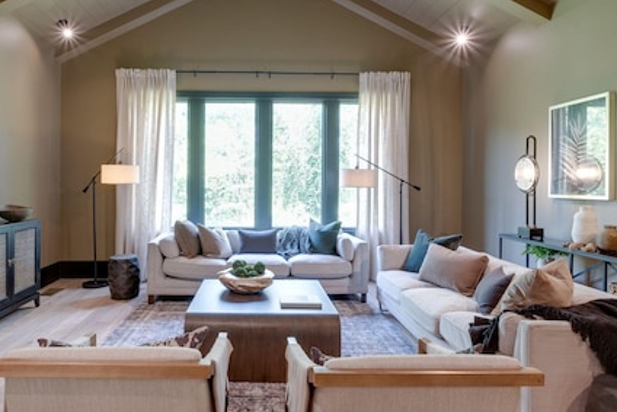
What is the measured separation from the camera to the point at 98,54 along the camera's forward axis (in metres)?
5.47

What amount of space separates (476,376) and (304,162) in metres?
4.68

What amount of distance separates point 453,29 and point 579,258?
306 centimetres

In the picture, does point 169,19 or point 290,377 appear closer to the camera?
point 290,377

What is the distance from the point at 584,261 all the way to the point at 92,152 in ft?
17.9

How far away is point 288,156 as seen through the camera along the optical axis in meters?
5.89

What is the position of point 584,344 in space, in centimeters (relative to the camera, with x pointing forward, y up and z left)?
(221, -61, -123)

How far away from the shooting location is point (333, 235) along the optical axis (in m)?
5.17

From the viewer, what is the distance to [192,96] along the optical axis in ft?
18.5

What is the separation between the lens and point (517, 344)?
2.26 meters

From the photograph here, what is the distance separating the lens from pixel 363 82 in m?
5.81

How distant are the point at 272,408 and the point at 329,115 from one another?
13.4 ft

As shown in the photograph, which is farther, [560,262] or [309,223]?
[309,223]

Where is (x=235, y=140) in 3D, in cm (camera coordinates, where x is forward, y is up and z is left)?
(579, 88, 99)

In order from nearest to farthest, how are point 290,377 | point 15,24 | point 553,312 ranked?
1. point 290,377
2. point 553,312
3. point 15,24

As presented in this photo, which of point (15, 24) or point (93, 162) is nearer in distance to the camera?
point (15, 24)

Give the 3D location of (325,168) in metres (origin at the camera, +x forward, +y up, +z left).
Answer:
(5.95, 0.51, -0.20)

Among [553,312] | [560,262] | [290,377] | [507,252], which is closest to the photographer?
[290,377]

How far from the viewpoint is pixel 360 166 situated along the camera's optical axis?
5.84m

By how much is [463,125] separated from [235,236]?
3387mm

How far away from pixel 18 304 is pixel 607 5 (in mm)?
5580

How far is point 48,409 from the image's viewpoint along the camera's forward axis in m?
1.32

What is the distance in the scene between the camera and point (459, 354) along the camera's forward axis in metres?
1.52
